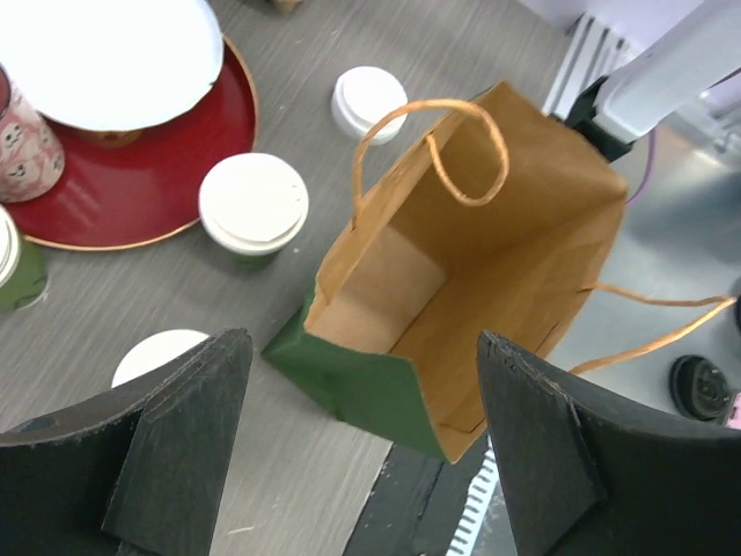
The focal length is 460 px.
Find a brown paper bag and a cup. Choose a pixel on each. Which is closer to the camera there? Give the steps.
Brown paper bag: at (479, 234), depth ≈ 43.1 cm
Cup: at (24, 275), depth ≈ 35.9 cm
Comparison: 35.9 < 43.1
Answer: cup
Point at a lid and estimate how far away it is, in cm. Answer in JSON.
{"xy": [160, 348], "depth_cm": 33.3}
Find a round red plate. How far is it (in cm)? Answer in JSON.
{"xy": [130, 196], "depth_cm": 45.8}
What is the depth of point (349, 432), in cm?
47.2
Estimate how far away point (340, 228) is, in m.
0.517
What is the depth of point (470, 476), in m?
0.495
